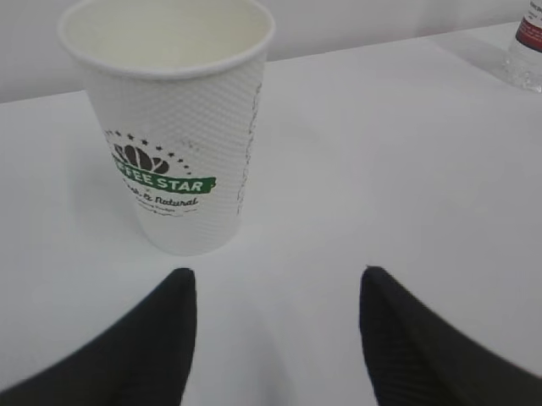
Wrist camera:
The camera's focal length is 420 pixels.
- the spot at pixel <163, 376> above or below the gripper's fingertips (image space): below
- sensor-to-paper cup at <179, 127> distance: 6 inches
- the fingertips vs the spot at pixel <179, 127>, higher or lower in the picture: lower
